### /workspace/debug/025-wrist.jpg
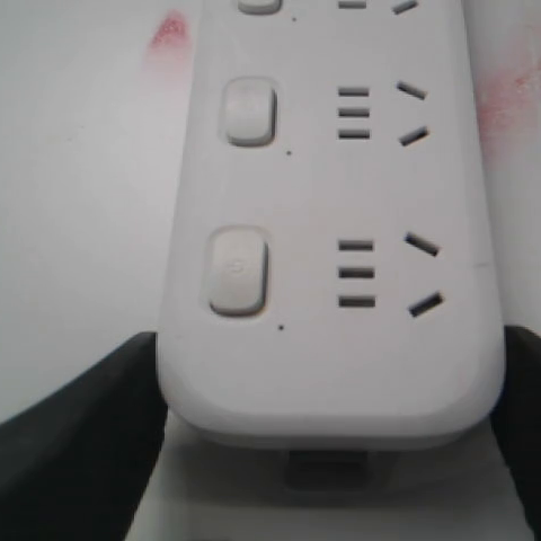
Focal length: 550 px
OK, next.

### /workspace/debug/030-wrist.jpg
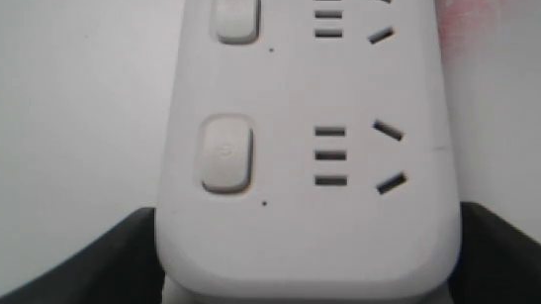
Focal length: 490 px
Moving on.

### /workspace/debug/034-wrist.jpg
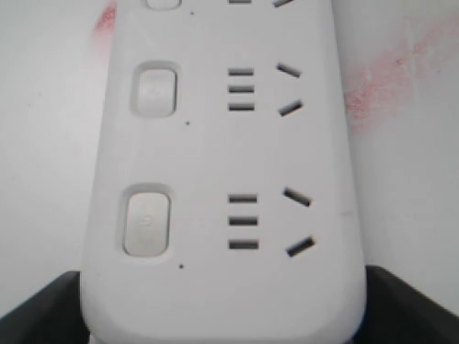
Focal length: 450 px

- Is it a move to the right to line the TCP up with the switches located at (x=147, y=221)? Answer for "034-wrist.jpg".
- nope
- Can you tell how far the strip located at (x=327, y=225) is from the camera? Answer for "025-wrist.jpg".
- Approximately 11.2 cm.
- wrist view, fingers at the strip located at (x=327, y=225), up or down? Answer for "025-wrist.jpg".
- Should be up.
